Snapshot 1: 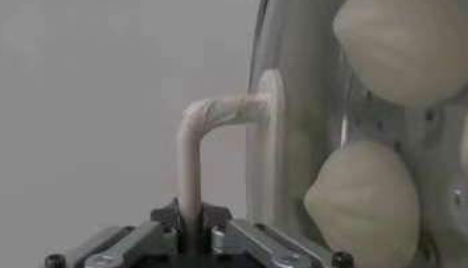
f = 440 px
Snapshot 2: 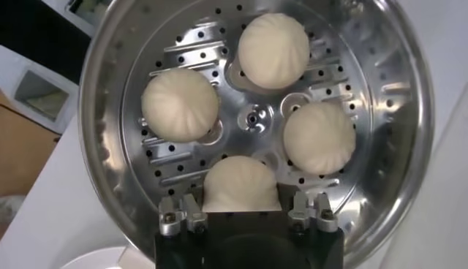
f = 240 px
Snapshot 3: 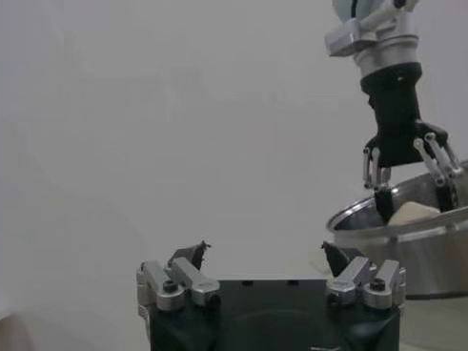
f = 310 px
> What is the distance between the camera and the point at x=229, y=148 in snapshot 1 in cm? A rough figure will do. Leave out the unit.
54
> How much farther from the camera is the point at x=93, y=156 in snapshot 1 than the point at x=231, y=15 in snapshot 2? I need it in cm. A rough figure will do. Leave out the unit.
23
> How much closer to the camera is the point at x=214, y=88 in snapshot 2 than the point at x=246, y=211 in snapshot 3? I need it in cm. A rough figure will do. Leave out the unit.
45
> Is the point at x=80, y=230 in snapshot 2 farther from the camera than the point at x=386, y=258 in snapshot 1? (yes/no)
Yes
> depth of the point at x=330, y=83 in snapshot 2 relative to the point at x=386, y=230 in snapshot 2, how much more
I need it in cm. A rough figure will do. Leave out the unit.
6
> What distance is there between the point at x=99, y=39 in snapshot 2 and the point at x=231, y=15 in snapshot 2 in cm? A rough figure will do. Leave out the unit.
14
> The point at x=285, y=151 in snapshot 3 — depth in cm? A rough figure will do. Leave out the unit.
70
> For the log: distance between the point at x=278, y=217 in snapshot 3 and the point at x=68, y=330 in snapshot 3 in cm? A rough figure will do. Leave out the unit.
49
